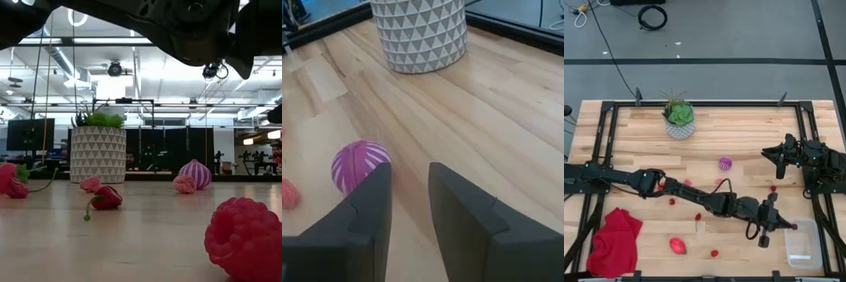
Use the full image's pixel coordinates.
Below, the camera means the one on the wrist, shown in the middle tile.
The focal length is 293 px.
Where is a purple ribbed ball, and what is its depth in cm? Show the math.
Position in the image: (359, 164)
Opposite edges: (332, 181), (379, 144)
Size in pixels = sqrt((379 - 332)^2 + (181 - 144)^2) = 60 px
Actual size ≈ 5.3 cm
Depth = focal length * actual size / size in pixels = 293 * 5.3 / 60 = 25.9 cm
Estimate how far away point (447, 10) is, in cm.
37.8
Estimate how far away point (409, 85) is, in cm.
40.8
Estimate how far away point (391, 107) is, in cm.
37.8
